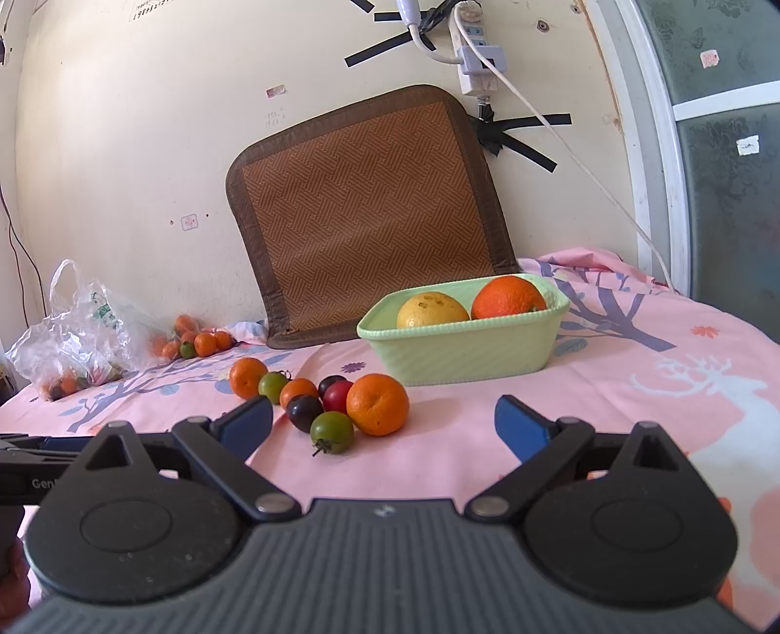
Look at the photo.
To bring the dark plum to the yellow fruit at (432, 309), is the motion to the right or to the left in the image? Right
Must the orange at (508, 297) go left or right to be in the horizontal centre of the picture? Left
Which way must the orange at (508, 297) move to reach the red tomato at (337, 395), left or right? Left
